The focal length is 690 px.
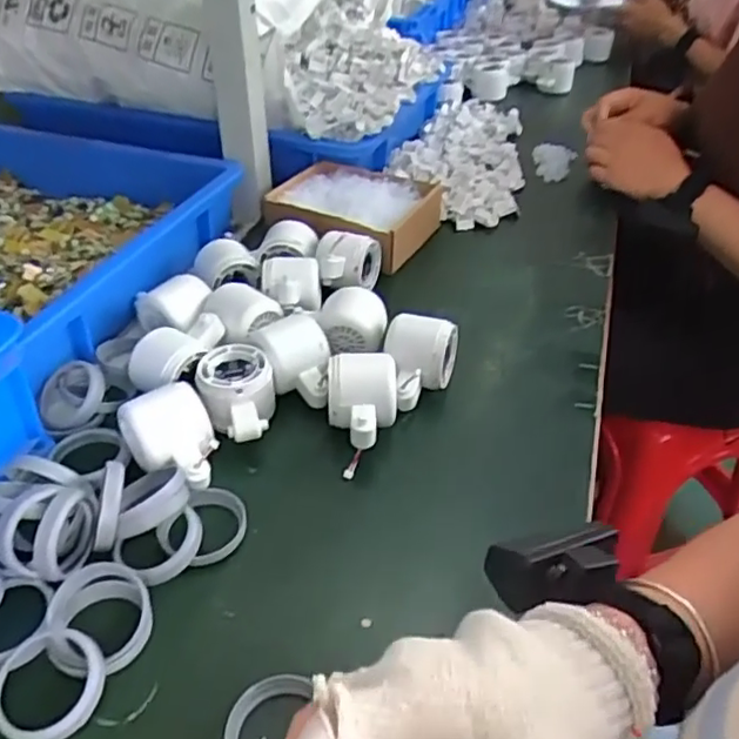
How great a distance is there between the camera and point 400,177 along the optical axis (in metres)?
0.88

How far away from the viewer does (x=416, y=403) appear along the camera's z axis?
22.64 inches

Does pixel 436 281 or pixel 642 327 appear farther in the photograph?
pixel 642 327

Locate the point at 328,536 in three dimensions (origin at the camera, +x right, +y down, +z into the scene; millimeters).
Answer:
(-29, 116, 484)

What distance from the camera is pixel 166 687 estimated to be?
1.303ft

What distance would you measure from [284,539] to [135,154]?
23.53 inches

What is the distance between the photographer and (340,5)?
1.16 m

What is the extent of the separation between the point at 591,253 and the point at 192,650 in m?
0.62

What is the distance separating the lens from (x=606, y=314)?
0.70 m

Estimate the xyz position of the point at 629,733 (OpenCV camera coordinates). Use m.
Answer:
(0.102, 0.143, 0.272)

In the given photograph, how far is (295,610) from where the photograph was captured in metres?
0.44

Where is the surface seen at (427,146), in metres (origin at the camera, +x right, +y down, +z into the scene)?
(0.090, -0.349, 1.077)

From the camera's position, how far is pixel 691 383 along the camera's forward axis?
0.90 m

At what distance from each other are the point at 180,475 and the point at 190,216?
0.34 m

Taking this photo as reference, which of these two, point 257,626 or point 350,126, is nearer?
point 257,626

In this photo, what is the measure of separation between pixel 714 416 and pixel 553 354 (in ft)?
1.45

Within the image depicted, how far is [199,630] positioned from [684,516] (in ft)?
4.92

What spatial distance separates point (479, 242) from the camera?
2.791ft

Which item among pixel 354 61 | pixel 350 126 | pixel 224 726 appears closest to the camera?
pixel 224 726

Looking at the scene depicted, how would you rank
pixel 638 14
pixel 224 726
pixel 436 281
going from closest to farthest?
1. pixel 224 726
2. pixel 436 281
3. pixel 638 14

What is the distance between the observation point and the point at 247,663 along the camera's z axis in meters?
0.41

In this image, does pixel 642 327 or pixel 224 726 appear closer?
pixel 224 726

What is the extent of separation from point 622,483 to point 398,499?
0.73 metres
